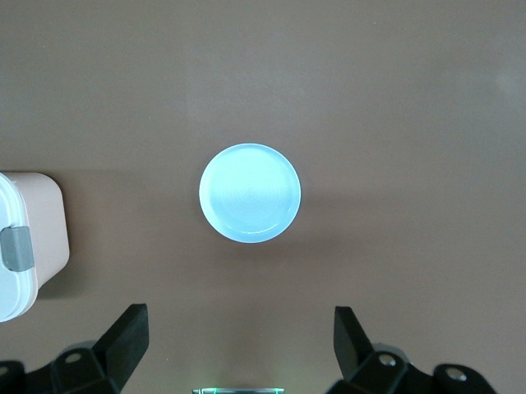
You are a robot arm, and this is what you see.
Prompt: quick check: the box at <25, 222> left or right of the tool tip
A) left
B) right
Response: A)

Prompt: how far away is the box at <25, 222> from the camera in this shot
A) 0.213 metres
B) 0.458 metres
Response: B)

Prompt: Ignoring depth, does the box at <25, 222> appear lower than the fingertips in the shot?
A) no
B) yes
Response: A)

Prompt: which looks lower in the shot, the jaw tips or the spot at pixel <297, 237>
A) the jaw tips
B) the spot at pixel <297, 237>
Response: A)

